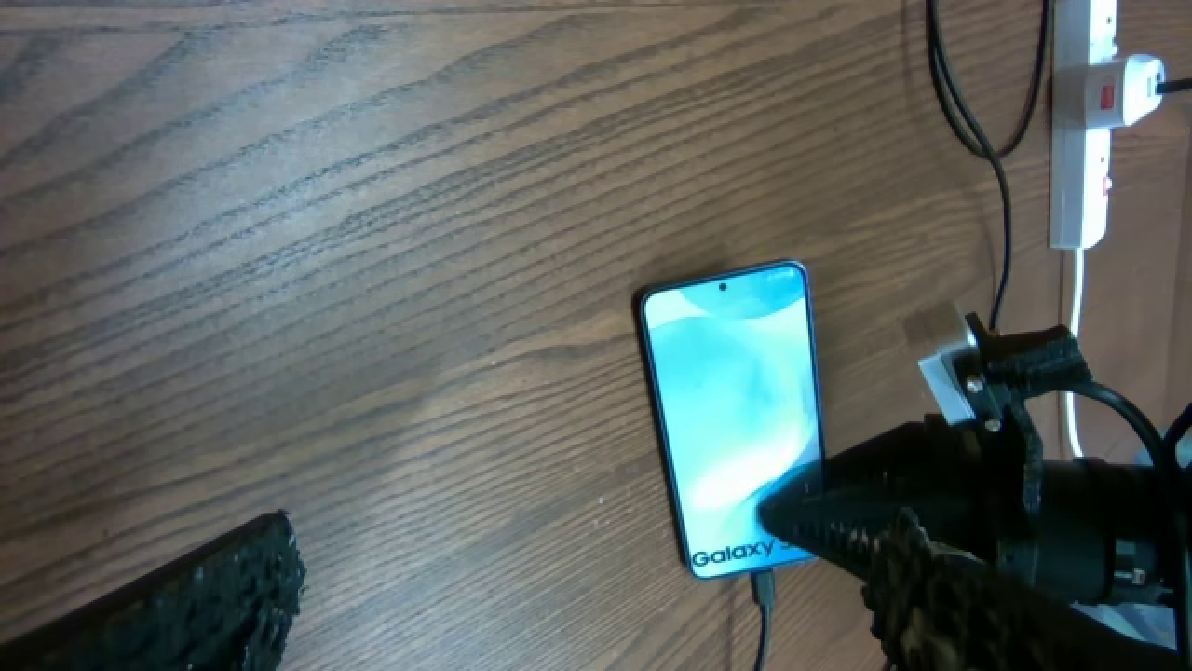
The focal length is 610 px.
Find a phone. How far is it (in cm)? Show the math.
Location: (721, 323)
Opposite edges: (659, 436), (820, 405)
Size in the image = √((820 − 659)² + (436 − 405)²) = 164 px
Physical size ≈ 8.1 cm
Depth = focal length × physical size ÷ size in the image = 610 × 8.1 ÷ 164 = 30.1 cm
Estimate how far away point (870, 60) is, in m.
0.349
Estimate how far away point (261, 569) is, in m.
0.085
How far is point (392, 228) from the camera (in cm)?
20.9
